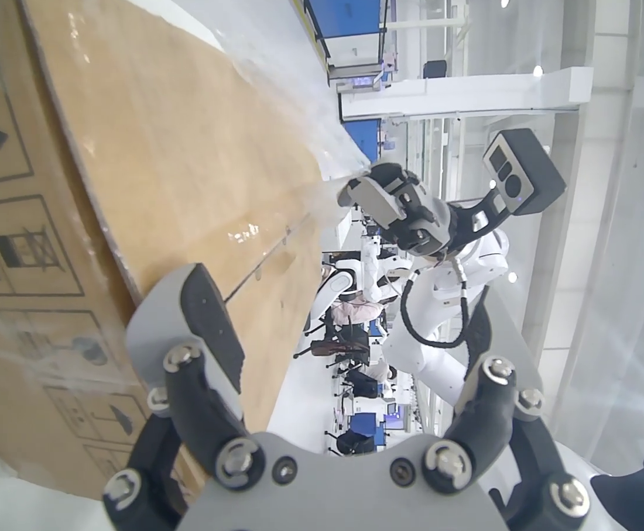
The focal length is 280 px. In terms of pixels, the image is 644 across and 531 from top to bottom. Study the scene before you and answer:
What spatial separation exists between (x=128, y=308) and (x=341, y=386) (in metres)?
4.793

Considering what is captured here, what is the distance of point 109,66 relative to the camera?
0.086 meters

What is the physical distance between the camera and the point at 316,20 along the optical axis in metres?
3.807

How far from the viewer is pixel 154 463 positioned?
7.3 cm

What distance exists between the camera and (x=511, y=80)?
431.7 cm

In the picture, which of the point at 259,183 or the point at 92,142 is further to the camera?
the point at 259,183

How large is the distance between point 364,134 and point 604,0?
4.291m

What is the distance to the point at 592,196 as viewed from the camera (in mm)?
3896

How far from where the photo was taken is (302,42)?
11.450ft

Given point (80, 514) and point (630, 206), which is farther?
point (630, 206)

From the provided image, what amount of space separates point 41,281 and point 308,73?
4525 mm

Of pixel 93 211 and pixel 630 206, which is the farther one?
pixel 630 206

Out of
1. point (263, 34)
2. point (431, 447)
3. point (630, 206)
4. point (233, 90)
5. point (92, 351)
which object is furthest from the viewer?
point (630, 206)

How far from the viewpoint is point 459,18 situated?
464.0cm

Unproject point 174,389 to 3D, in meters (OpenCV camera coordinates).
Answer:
(-0.039, 0.033, 0.074)

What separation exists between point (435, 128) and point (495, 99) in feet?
5.599

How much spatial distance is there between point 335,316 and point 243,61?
2649 mm

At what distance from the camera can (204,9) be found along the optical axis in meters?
1.529

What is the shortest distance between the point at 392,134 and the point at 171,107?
23.405ft

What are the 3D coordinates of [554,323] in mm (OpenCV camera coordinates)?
(4202, 1045, 4621)

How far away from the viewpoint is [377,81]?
17.315 feet

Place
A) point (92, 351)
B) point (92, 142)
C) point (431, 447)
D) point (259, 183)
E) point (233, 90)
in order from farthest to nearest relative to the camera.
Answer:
point (259, 183) > point (233, 90) > point (92, 351) > point (92, 142) > point (431, 447)

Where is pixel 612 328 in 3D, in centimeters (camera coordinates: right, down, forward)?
(457.4, 100.3, 383.1)
